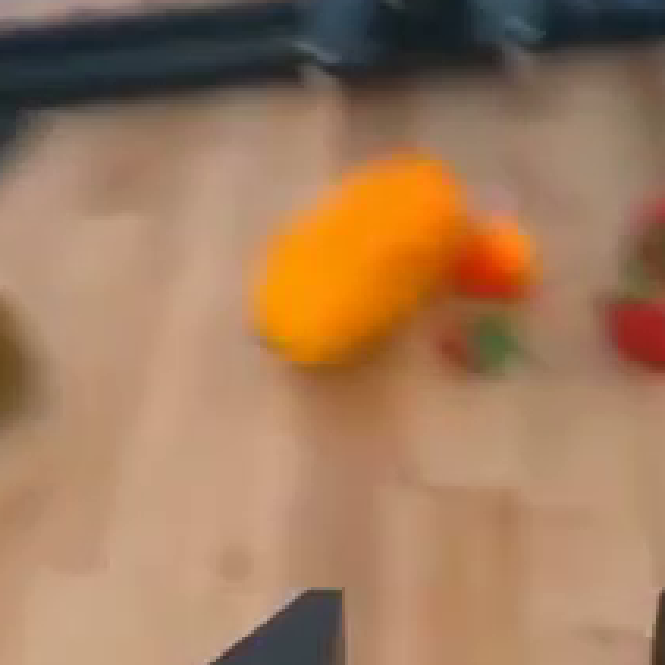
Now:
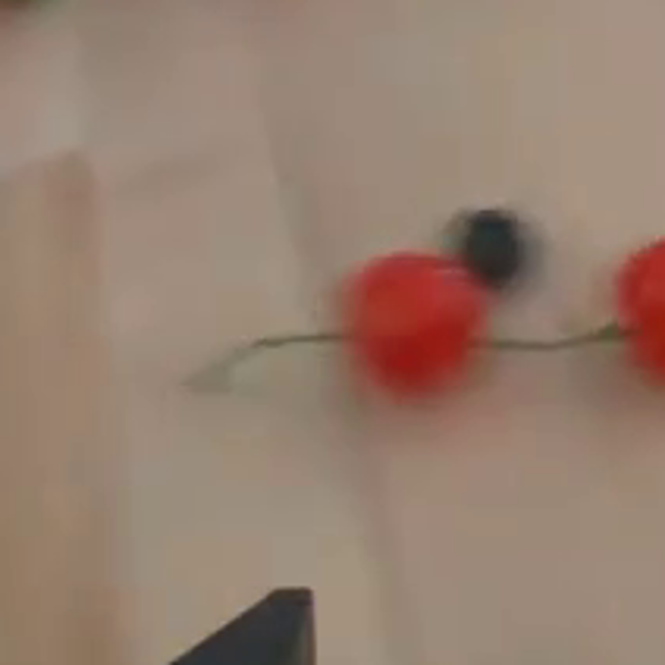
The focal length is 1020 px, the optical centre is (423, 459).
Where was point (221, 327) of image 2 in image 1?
[600, 627]
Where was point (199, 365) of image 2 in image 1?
[584, 648]
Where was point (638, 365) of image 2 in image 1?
out of view
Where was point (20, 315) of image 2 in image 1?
[470, 587]
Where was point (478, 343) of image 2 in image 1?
out of view
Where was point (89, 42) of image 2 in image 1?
[525, 412]
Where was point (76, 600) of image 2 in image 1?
out of view
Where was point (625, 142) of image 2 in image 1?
out of view
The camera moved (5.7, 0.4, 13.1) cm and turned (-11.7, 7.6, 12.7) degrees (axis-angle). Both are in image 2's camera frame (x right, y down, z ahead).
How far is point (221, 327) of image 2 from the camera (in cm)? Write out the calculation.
In image 1: (600, 627)
Lens distortion: small
Corrected for the turn = (600, 627) rotated by (11.7, -7.6, -12.7) degrees = (472, 391)
Parallax in x = 472 - 221 = 251 px
Pixels from centre = 472 - 423 = 49 px
Depth = (focal length * move right - pixels from centre * move ahead) / parallax = (1020 * 5.7 - 49 * 13.1) / 251 = (5814 - 641.9) / 251 = 5172.1 / 251 = 20.6 cm
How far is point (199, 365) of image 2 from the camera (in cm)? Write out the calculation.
In image 1: (584, 648)
Lens distortion: small
Corrected for the turn = (584, 648) rotated by (11.7, -7.6, -12.7) degrees = (461, 414)
Parallax in x = 461 - 199 = 262 px
Pixels from centre = 461 - 423 = 38 px
Depth = (focal length * move right - pixels from centre * move ahead) / parallax = (1020 * 5.7 - 38 * 13.1) / 262 = (5814 - 497.8) / 262 = 5316.2 / 262 = 20.3 cm
